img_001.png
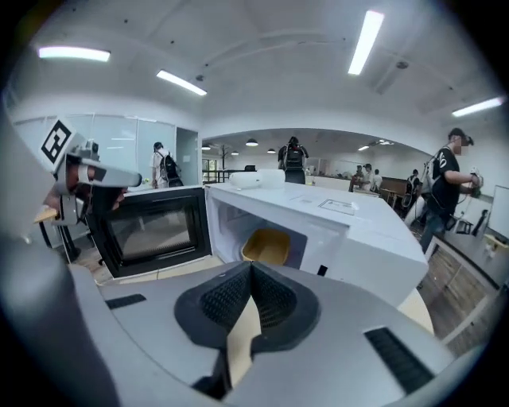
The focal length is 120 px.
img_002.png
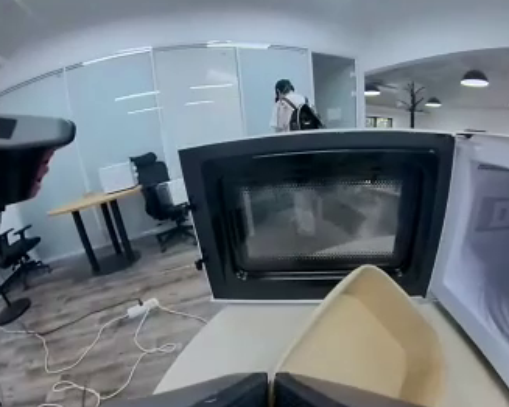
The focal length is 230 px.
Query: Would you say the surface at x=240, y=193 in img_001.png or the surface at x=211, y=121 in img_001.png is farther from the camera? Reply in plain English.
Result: My answer is the surface at x=211, y=121 in img_001.png.
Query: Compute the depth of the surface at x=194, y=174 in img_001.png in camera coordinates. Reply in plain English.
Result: Somewhere near 13.6 feet.
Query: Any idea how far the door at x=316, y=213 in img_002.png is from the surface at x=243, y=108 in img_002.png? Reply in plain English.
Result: It's about 11.2 feet.
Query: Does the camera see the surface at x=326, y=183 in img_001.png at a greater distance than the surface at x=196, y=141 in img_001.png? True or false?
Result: false
